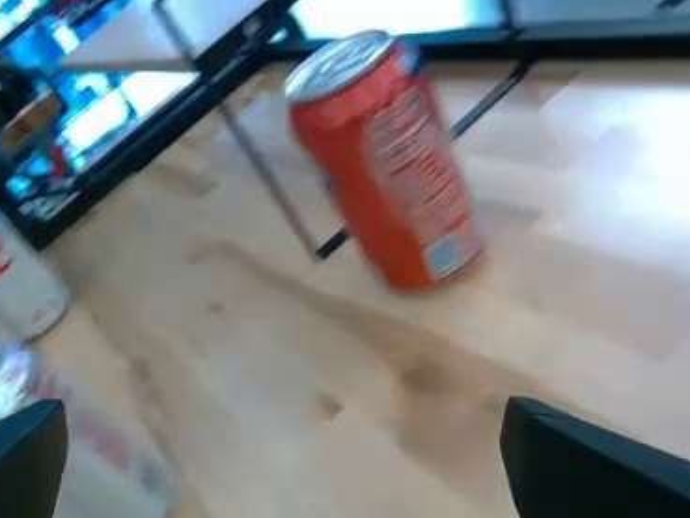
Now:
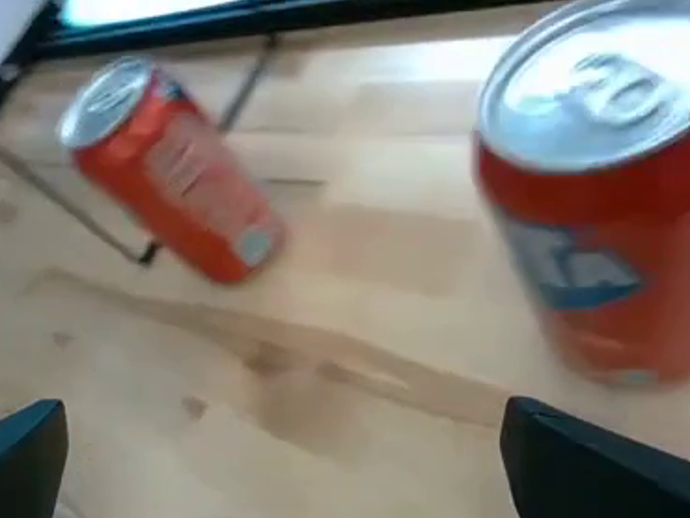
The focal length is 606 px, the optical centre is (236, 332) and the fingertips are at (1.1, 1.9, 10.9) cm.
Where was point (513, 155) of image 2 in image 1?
out of view
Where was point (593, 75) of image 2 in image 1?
out of view
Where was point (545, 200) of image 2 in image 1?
out of view
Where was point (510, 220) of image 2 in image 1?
out of view
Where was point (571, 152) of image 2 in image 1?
out of view
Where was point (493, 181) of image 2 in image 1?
out of view
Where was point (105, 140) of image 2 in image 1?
[326, 98]
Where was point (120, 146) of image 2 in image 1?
[340, 107]
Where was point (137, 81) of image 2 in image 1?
[378, 47]
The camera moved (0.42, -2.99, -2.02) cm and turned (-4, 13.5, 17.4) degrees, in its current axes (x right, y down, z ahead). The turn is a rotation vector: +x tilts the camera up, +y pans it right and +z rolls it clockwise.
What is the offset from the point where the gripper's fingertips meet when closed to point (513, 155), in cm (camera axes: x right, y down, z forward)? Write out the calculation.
Match in image 1: out of view, so can't triangulate
Depth by eye ≈ 14.1 cm
Right of the camera = (x − centre x) × depth ÷ focal length = (513 − 236) × 14.1 ÷ 606 = 6.4 cm
Down from the camera = (y − centre y) × depth ÷ focal length = (155 − 332) × 14.1 ÷ 606 = -4.1 cm
From the fingertips = (right, down, depth) − fingertips = (6.4, -4.1, 14.1) − (1.1, 1.9, 10.9) = (5.3, -6.0, 3.2) cm
Would the fingertips close on that exact spot? no
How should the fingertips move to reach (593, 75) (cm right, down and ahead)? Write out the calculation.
Match in image 1: out of view, so can't triangulate
Depth by eye ≈ 13.5 cm
Right of the camera ≈ 8.1 cm
Down from the camera ≈ -5.8 cm
From the fingertips = (right, down, depth) − fingertips = (8.1, -5.8, 13.5) − (1.1, 1.9, 10.9) = (7.0, -7.7, 2.6) cm
Would the fingertips close on that exact spot? no
